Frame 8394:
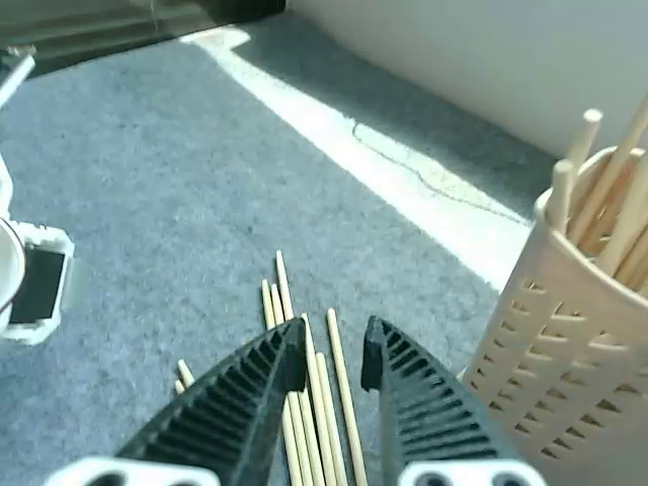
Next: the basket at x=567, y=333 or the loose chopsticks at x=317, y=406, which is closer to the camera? the basket
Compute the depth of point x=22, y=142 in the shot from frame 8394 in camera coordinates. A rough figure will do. 43cm
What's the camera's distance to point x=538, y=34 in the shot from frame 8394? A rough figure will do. 42cm
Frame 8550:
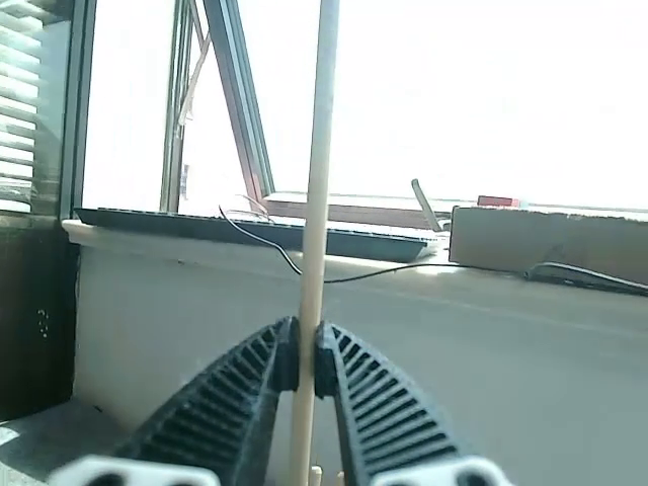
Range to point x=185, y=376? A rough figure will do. 56cm
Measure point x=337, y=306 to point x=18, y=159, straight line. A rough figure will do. 47cm
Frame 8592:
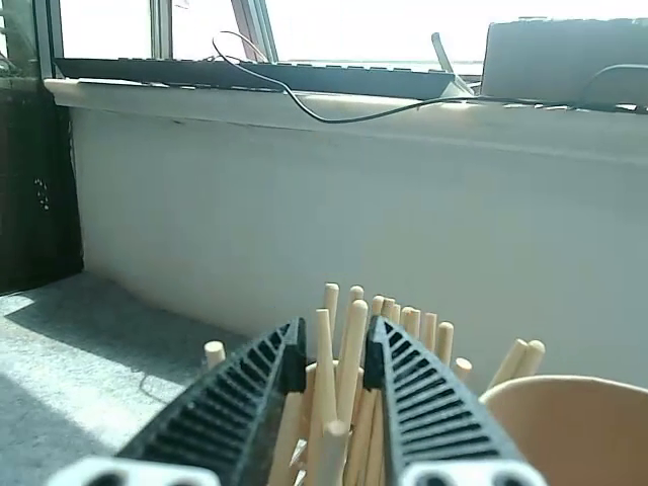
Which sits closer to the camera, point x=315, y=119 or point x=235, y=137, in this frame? point x=315, y=119
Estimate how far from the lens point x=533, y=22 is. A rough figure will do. 30cm
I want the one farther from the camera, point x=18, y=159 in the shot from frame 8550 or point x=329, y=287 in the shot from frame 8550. point x=18, y=159 in the shot from frame 8550
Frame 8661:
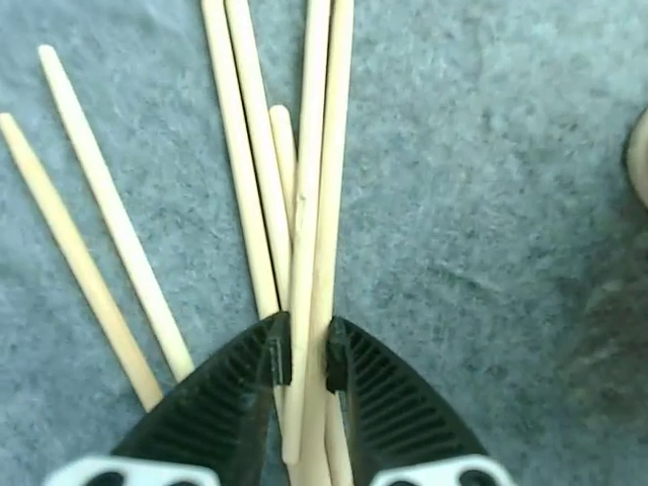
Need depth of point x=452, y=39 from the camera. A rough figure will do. 12cm
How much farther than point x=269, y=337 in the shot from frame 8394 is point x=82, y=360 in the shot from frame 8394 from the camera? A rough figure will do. 16cm
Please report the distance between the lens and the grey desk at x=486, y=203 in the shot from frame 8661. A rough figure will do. 12cm
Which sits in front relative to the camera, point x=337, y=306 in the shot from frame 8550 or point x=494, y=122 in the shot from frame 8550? point x=337, y=306 in the shot from frame 8550
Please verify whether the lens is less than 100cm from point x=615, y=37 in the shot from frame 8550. yes
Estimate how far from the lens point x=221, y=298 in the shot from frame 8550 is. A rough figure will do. 53cm
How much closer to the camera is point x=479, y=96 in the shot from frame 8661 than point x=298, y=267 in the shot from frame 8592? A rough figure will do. 36cm
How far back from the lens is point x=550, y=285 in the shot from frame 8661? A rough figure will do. 13cm
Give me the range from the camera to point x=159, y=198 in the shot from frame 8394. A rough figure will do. 39cm
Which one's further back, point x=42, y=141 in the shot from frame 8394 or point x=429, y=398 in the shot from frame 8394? point x=42, y=141 in the shot from frame 8394
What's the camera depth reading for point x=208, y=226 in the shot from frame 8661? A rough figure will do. 12cm
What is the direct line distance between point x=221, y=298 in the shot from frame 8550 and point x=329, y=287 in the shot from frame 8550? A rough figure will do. 15cm
